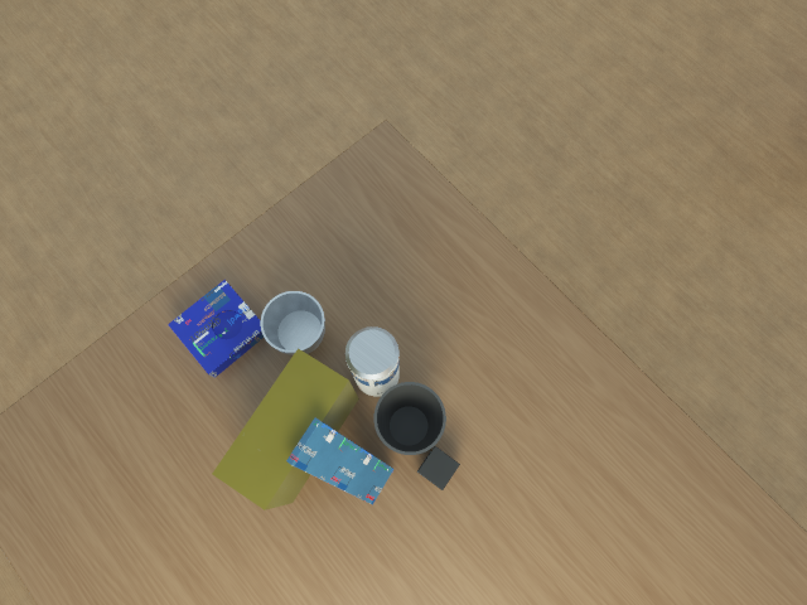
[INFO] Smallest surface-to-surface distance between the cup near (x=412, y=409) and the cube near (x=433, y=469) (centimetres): 0.8
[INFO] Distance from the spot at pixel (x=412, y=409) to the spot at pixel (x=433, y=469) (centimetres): 7.8
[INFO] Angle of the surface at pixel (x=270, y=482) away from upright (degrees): 90
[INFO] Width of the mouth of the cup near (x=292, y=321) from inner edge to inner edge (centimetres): 6.7
